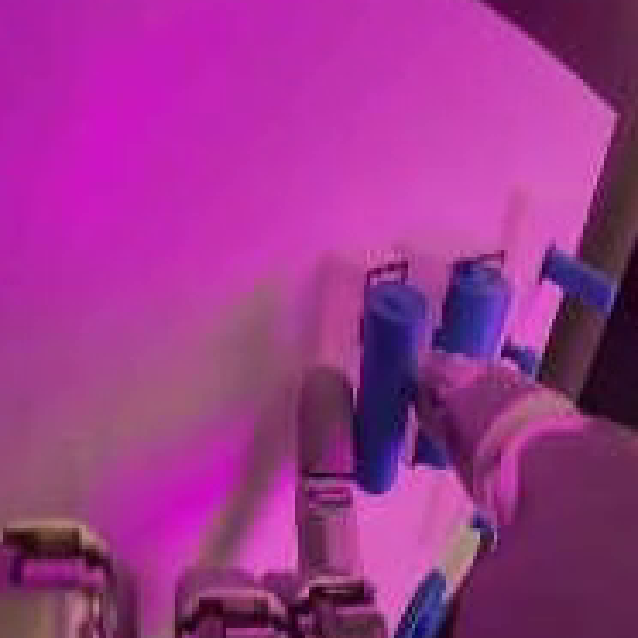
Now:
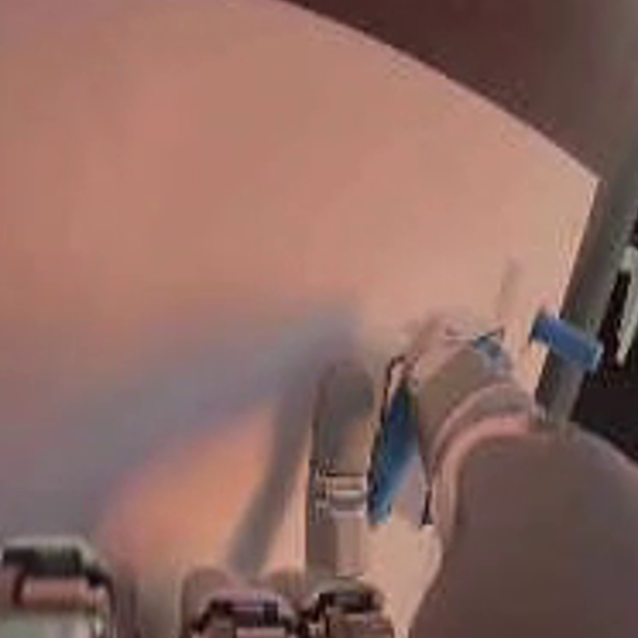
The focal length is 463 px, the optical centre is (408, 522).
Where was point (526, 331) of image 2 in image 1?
[536, 264]
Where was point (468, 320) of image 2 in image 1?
[471, 244]
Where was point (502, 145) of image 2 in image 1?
[510, 64]
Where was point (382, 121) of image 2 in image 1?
[370, 20]
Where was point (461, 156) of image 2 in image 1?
[462, 68]
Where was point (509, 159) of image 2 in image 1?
[518, 80]
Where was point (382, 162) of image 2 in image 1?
[371, 64]
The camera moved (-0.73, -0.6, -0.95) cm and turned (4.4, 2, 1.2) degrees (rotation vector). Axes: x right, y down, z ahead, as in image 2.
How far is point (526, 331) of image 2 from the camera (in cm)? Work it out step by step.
Match in image 1: (536, 264)
Lens distortion: too large to triangulate
Depth ≈ 27.7 cm
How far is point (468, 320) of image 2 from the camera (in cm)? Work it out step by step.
Match in image 1: (471, 244)
Lens distortion: too large to triangulate
Depth ≈ 19.4 cm
